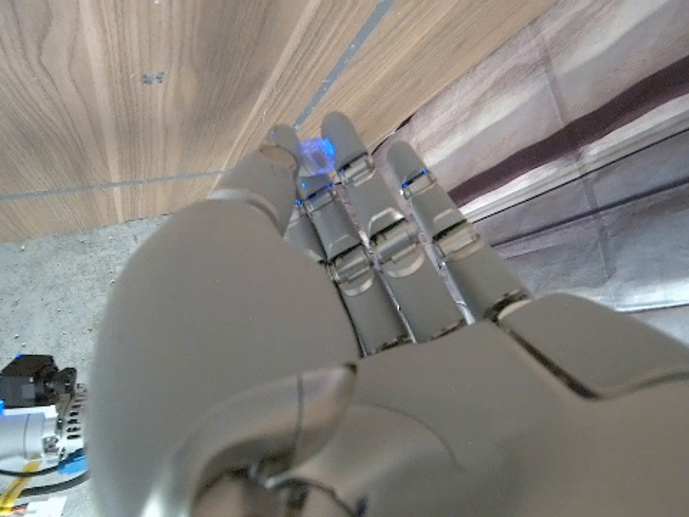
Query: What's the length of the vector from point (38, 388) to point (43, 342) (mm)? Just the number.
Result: 528
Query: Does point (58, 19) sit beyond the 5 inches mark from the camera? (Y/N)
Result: Y
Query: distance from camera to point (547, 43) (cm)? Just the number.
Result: 45.1
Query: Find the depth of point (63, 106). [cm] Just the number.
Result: 31.7
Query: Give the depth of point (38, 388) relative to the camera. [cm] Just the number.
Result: 22.0
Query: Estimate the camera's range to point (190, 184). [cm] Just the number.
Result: 61.7
